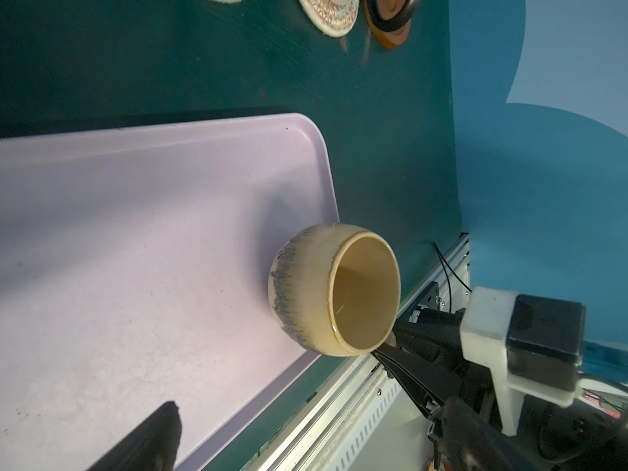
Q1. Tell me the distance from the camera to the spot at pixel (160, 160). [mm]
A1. 175 mm

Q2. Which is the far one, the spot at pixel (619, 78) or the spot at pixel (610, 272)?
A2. the spot at pixel (610, 272)

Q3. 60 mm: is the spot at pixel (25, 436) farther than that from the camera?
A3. yes

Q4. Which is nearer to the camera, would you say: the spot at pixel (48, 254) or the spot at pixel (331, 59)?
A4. the spot at pixel (48, 254)

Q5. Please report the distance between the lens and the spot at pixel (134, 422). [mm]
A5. 165 mm

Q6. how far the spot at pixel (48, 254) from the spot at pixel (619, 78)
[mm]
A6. 703 mm

